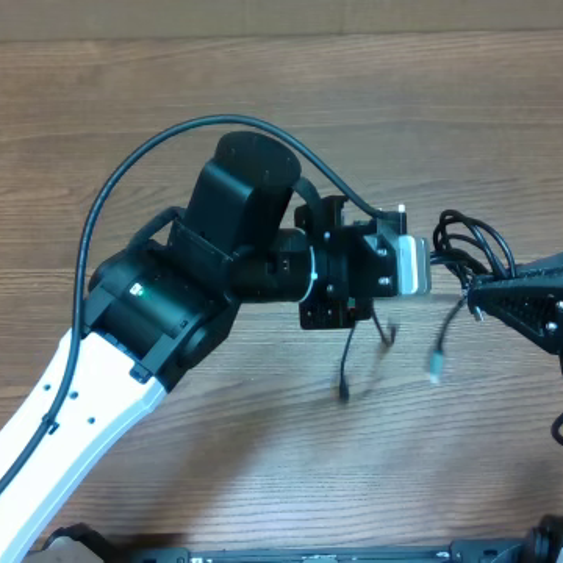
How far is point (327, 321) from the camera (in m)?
0.55
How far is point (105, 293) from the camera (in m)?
0.44
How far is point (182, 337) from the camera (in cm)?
43.1
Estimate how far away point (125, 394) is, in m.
0.42
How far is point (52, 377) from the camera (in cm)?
42.5
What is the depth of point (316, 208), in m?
0.56
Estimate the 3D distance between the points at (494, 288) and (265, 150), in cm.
20.0
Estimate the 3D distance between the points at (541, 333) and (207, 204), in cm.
27.2
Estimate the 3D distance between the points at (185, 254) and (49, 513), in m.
0.18
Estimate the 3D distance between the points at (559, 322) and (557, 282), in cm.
3.5
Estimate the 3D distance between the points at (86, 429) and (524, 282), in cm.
32.0
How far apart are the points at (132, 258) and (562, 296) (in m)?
0.30
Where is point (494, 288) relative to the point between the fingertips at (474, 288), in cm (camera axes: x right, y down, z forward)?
1.1, 0.0, -1.4
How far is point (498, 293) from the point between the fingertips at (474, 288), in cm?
1.9
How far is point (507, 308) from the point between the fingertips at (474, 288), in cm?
2.8
